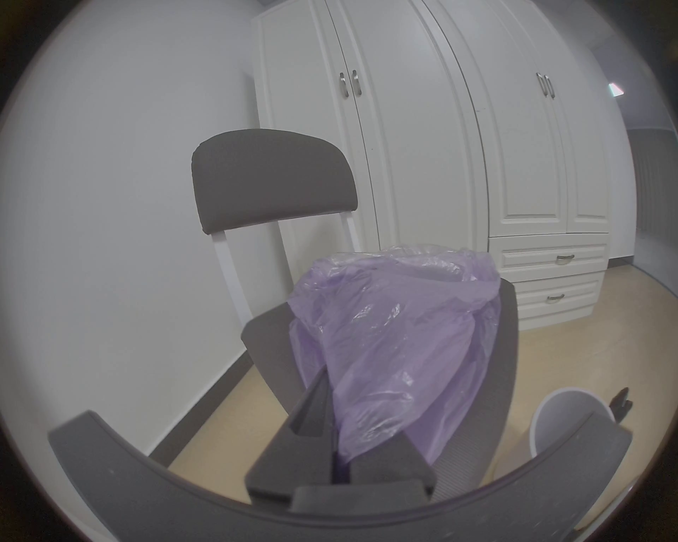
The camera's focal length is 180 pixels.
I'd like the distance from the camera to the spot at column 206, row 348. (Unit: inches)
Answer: 22.4in
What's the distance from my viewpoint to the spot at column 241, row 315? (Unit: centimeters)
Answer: 31.0cm
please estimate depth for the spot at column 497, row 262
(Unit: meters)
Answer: 0.539m
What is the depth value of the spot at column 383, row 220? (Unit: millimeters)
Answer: 617mm
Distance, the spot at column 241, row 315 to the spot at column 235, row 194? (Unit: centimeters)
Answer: 21.7cm
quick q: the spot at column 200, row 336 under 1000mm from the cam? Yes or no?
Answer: Yes
